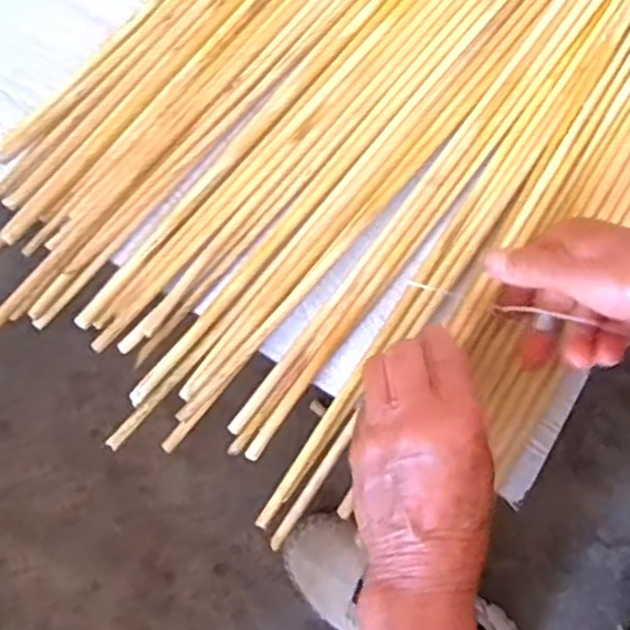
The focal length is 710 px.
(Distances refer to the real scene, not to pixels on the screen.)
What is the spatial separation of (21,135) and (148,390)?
0.18 m

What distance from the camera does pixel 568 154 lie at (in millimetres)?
415

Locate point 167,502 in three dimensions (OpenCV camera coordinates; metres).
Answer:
(-0.138, 0.182, 0.764)

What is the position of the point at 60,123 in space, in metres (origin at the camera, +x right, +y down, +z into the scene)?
(-0.159, -0.125, 0.481)

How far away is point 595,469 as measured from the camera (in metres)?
0.68

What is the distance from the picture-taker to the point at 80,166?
18.89 inches

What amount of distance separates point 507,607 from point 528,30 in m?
0.52

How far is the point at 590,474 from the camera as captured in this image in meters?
0.68

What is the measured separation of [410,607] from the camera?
1.081 feet

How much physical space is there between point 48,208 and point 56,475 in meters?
0.39

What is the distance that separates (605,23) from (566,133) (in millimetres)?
80

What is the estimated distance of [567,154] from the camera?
0.41 m

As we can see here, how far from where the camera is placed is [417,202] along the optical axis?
0.44 metres

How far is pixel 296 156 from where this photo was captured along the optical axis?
0.46 m

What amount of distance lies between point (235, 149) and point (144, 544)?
0.45m

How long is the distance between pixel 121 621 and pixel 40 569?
0.316 ft

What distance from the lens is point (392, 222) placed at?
443mm

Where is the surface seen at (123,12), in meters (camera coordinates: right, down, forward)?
(-0.128, -0.210, 0.501)
